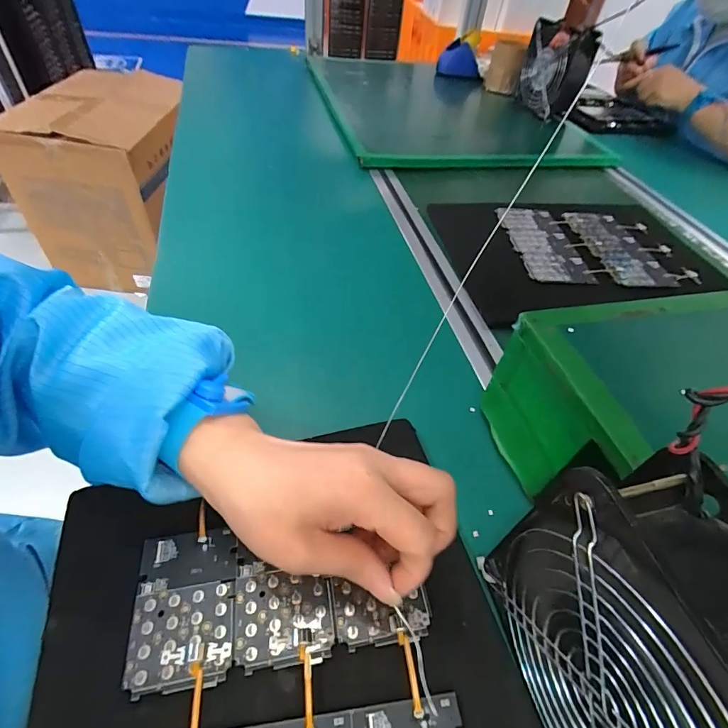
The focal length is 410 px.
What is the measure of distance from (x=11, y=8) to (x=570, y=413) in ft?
7.132

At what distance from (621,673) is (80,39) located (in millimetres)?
2624

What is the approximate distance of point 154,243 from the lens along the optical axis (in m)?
1.342

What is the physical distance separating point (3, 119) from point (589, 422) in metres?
1.888

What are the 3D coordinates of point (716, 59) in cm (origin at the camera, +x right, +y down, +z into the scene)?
(65.4, -56.6, 75.3)

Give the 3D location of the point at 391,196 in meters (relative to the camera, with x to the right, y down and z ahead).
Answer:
(0.041, -0.253, 0.614)

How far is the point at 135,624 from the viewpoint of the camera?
0.739ft

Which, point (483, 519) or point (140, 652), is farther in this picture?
point (483, 519)

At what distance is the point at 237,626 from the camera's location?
0.748ft

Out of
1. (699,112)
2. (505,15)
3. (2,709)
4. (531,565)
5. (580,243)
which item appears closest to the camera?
(531,565)

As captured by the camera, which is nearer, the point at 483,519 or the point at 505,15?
the point at 483,519

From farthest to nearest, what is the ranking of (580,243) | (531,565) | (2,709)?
1. (580,243)
2. (2,709)
3. (531,565)

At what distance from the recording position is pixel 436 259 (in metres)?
0.561

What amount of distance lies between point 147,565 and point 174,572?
1.7 centimetres

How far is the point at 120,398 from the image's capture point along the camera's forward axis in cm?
22.1

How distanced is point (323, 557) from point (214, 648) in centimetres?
8.8

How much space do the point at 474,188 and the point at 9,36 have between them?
5.580 ft

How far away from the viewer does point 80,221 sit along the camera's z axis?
1.281 meters

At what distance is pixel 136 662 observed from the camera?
215 mm

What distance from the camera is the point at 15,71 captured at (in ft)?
4.359

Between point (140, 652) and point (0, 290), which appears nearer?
point (140, 652)

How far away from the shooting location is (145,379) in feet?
0.721

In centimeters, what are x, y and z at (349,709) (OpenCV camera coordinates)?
(-0.7, 17.8, 20.9)
